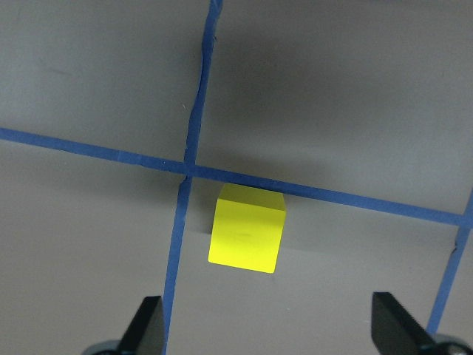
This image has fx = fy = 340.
Question: With the gripper opened to 0.02 m, will the block fit between the fingers?
A) Yes B) No
Answer: B)

